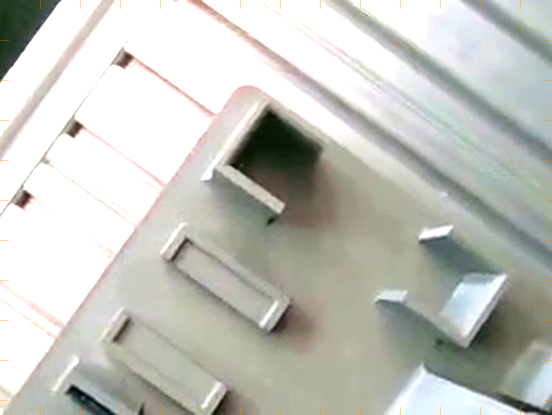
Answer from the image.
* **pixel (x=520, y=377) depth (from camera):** 36.6 centimeters
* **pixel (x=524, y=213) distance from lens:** 38.7 centimeters
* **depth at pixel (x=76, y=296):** 35.8 centimeters
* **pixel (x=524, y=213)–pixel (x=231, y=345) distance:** 15.0 centimeters
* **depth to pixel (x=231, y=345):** 35.8 centimeters
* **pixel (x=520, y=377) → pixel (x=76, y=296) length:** 20.3 centimeters
